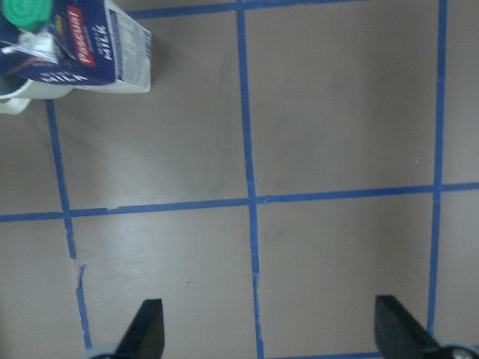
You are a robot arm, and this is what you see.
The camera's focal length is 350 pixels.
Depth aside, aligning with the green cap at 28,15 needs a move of 15 cm to the left and 16 cm up.
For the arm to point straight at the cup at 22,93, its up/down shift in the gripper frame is 12 cm up.
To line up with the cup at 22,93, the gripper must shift left.
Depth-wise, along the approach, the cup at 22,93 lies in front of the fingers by 20 cm.
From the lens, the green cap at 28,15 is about 23 cm away.
